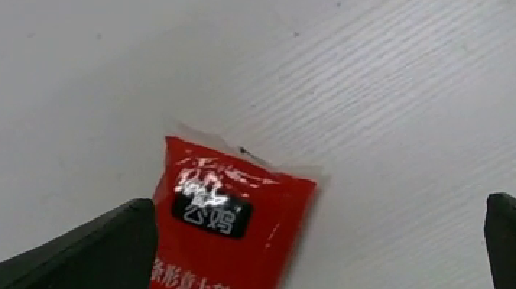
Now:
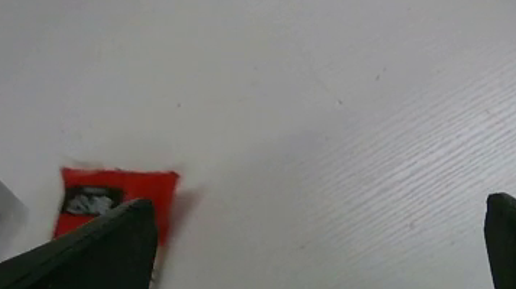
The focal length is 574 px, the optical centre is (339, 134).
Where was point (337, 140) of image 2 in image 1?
[294, 79]
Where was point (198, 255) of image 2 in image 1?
hidden
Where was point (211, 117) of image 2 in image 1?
[142, 50]
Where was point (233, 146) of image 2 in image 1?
[170, 85]
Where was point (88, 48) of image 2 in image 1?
out of view
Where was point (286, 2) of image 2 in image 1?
out of view
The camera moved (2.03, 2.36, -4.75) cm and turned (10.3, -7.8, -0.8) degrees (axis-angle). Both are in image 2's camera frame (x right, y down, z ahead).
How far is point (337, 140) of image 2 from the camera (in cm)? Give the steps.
Match in image 1: (294, 79)
Lens distortion: small
Corrected for the turn = (294, 79) rotated by (-10.3, 7.8, 0.8) degrees = (373, 183)
Disparity in y = 183 - 140 = 43 px
Pixels from centre = 183 - 134 = 49 px
Depth = (focal length * move down - pixels from centre * move ahead) / disparity = (574 * 2.36 - 49 * (-4.75)) / 43 = (1354.64 - (-232.75)) / 43 = 1587.39 / 43 = 36.9 cm
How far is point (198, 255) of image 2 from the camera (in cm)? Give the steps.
Match in image 1: hidden, so can't triangulate
Depth: about 37.3 cm
